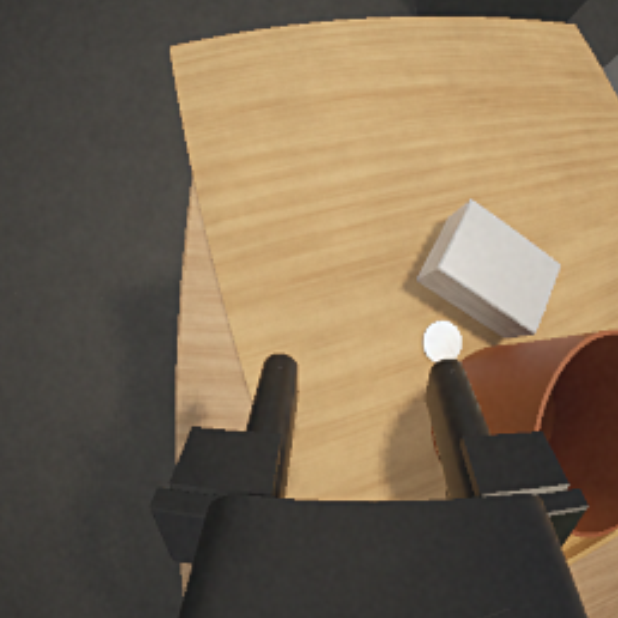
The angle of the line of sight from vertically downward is 10°.
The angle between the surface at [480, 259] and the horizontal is 0°.
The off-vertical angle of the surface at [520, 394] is 0°.
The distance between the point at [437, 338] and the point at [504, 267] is 5.8 centimetres.
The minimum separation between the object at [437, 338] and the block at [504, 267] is 1.1 centimetres.
